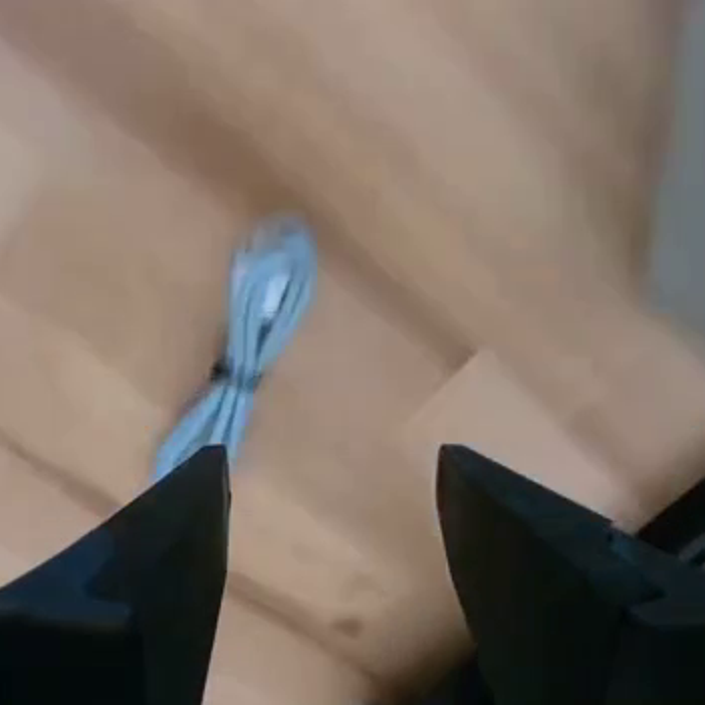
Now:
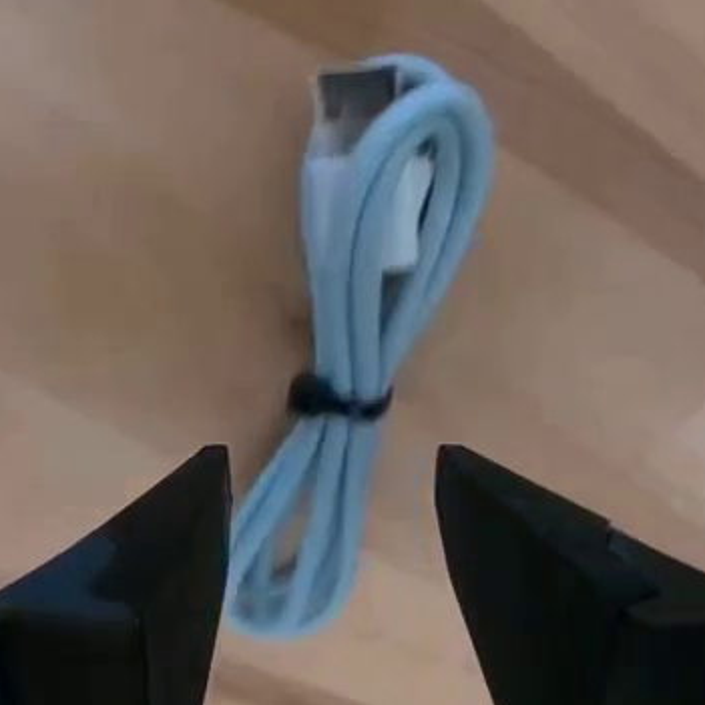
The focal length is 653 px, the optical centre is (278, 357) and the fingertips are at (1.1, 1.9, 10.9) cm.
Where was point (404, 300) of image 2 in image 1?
[278, 329]
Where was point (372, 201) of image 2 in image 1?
[258, 287]
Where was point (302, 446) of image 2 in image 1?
[212, 400]
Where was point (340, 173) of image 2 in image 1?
[245, 276]
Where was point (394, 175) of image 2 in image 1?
[270, 278]
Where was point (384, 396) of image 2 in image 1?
[257, 375]
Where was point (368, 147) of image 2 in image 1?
[261, 265]
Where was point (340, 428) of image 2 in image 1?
[232, 392]
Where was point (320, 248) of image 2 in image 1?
[233, 303]
